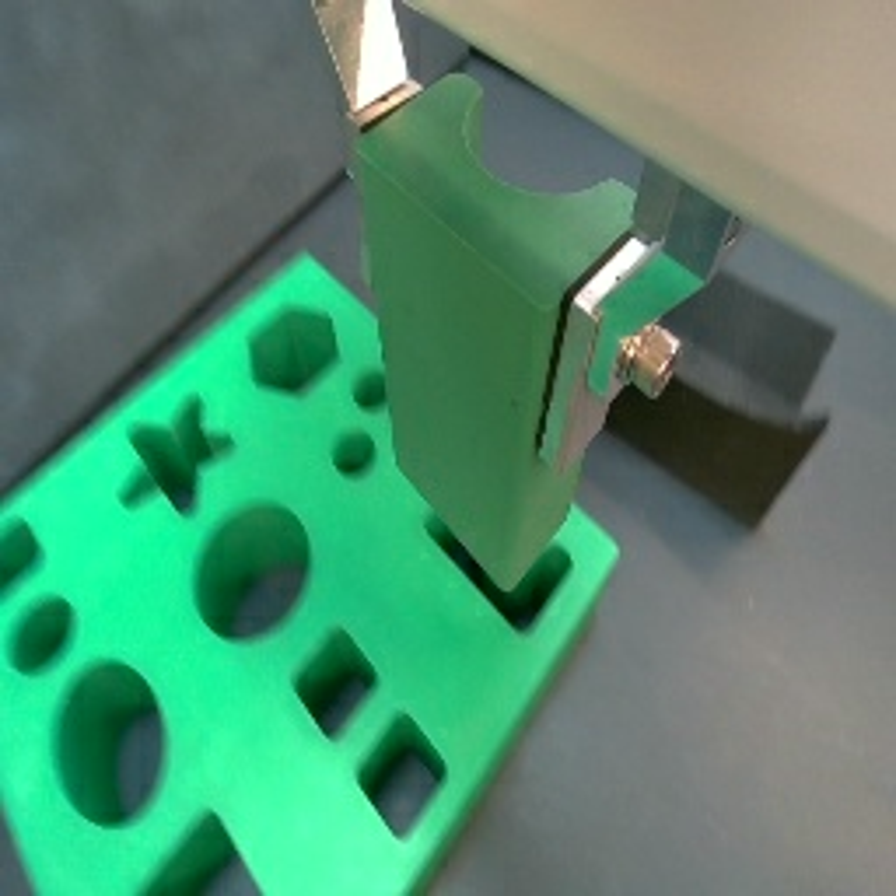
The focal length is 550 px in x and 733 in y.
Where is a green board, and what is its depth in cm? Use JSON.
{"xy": [236, 568], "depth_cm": 28.3}
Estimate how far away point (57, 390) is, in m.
0.335
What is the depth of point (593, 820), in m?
0.244
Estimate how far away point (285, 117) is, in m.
0.411
